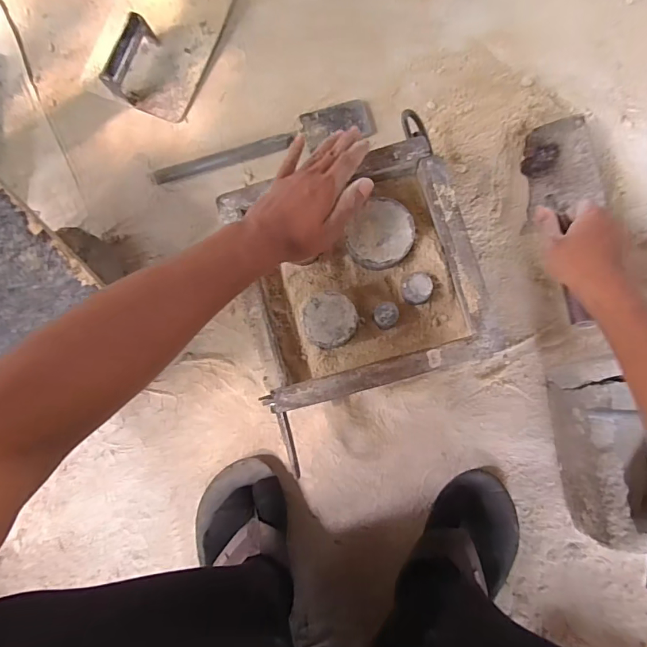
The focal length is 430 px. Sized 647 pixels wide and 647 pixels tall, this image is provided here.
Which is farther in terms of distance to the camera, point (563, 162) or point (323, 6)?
point (323, 6)

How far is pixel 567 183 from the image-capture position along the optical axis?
1.736 ft

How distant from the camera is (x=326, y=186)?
400mm

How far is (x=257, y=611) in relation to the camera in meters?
0.464

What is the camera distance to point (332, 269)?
484mm

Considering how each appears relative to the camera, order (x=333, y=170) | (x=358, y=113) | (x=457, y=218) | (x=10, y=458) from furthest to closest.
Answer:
(x=358, y=113) > (x=457, y=218) > (x=333, y=170) > (x=10, y=458)

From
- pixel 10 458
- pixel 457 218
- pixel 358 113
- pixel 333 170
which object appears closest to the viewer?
pixel 10 458

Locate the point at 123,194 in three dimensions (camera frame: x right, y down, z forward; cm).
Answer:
(-27.5, -17.8, 61.5)

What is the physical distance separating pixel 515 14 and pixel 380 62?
0.200 m

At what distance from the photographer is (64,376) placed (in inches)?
9.36

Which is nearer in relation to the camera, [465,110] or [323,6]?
[465,110]

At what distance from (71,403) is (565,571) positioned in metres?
0.571

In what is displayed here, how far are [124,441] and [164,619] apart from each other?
0.719ft

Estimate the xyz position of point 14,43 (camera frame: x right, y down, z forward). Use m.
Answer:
(-0.456, -0.413, 0.665)

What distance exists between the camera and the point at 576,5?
1.956 ft

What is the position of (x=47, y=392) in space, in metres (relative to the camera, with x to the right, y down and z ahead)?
(-0.140, 0.035, 0.228)

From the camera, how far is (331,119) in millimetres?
592

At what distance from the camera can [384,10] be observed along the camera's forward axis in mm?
623

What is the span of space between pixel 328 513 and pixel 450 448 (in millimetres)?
174

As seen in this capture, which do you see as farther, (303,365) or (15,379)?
(303,365)

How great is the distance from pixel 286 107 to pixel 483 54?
286 millimetres

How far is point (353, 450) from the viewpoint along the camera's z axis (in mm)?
549

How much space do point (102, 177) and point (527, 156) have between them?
1.893 feet
